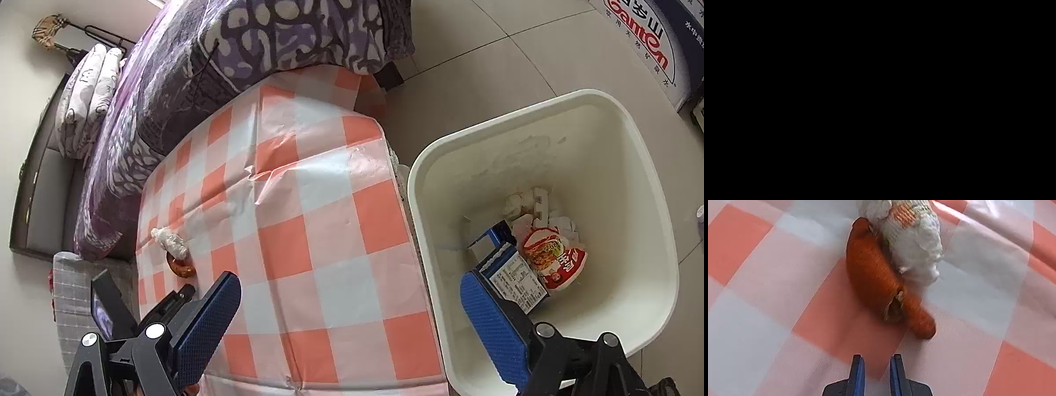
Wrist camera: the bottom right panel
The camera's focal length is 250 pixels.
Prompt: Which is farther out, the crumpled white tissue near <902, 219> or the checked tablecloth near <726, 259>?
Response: It's the checked tablecloth.

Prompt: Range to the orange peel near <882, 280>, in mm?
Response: The depth is 128 millimeters.

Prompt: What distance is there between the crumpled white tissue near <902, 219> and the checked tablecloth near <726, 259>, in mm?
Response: I get 119 millimeters.

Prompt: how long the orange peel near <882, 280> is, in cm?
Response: About 6.3 centimeters.

